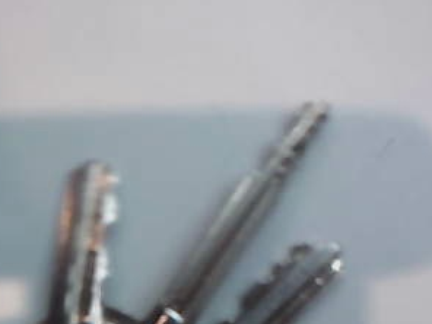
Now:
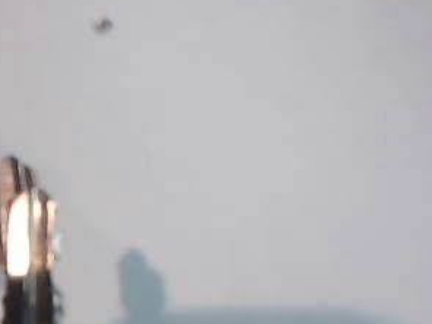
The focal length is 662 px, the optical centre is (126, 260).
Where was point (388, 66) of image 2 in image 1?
out of view
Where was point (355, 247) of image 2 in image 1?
out of view
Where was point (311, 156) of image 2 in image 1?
out of view
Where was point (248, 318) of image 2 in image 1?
[106, 110]
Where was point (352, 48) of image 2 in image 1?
out of view
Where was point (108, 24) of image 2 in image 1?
out of view
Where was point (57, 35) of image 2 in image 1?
out of view
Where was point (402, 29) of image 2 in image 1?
out of view
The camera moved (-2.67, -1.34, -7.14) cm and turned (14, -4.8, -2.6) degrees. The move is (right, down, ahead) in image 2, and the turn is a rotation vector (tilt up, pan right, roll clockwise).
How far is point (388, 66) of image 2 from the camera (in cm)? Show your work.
Match in image 1: out of view, so can't triangulate
Depth: about 19.7 cm
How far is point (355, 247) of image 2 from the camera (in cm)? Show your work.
Match in image 1: out of view, so can't triangulate
Depth: about 18.2 cm
